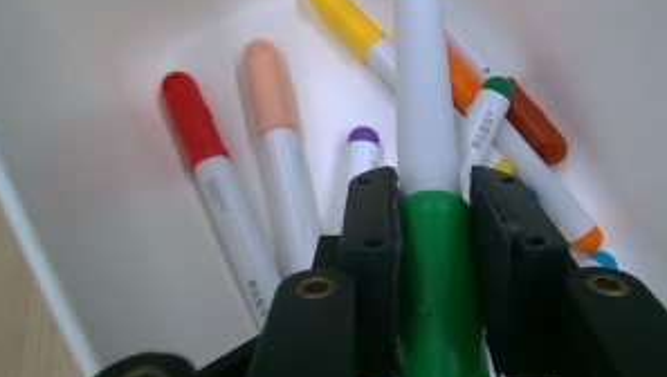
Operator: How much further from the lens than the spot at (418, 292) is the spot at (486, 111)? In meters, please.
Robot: 0.130
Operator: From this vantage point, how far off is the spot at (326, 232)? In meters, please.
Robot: 0.219
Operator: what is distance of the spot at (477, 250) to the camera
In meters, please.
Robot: 0.094
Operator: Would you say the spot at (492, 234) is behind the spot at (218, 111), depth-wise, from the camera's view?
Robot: No.
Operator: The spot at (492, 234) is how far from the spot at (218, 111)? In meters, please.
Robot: 0.173
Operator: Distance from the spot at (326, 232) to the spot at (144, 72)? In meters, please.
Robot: 0.108
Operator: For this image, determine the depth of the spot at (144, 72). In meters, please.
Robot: 0.226
